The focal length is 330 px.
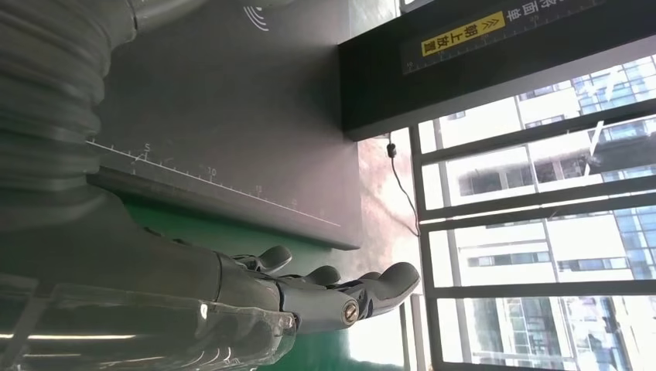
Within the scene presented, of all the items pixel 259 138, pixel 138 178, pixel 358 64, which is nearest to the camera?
pixel 138 178

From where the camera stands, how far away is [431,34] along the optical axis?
1.305ft

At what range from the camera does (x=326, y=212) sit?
369 mm

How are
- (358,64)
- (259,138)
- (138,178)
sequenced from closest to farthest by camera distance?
(138,178), (259,138), (358,64)

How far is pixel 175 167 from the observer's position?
218 mm

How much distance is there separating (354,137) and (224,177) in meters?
0.23

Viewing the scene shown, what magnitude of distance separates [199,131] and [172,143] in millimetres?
25

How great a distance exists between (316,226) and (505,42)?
277 mm

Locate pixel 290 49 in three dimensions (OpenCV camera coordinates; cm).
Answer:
(-4.0, -15.6, 36.6)

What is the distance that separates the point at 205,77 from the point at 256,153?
0.07 meters

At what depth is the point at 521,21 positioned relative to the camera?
1.124 feet

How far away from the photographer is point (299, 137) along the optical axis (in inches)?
13.76

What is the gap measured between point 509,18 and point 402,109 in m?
0.14

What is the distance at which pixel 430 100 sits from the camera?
381 mm

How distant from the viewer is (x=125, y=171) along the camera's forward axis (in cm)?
19.0

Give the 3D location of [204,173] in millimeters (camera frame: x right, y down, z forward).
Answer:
(-87, -12, 237)

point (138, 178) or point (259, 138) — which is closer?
point (138, 178)

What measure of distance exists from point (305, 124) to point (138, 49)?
18.1 centimetres

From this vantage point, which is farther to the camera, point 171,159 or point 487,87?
point 487,87

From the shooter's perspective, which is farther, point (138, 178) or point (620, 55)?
point (620, 55)

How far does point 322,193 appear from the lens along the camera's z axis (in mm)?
369

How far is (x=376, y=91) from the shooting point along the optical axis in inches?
16.68

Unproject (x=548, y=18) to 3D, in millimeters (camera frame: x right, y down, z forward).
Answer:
(222, -172, 329)
